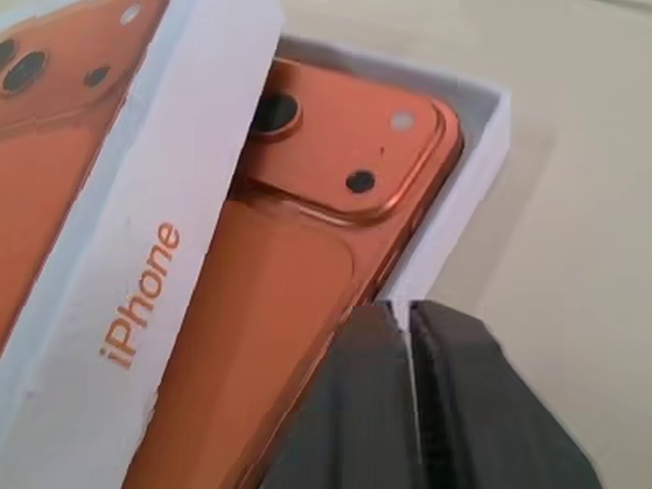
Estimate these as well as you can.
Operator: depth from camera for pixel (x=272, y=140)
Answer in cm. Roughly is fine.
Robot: The camera is 15cm from pixel (x=272, y=140).
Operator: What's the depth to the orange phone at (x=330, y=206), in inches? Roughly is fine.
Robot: I'd estimate 6in.
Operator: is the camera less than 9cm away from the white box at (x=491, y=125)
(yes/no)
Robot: no
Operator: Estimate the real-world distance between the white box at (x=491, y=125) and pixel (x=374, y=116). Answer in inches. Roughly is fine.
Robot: About 1in.
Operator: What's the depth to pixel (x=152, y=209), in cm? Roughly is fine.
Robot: 12cm.
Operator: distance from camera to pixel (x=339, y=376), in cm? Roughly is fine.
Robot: Around 7cm.
